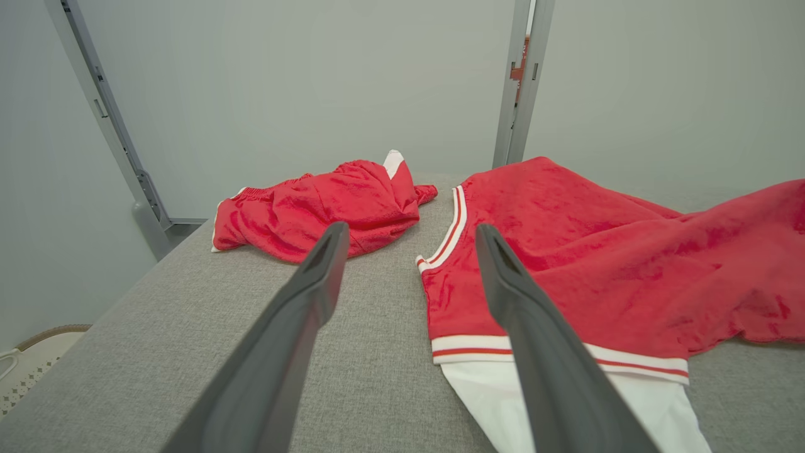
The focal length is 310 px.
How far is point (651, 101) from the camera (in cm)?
67.1
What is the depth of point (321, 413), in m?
0.183
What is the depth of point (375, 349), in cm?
21.5
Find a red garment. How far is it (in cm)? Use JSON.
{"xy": [278, 218], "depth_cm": 30.6}
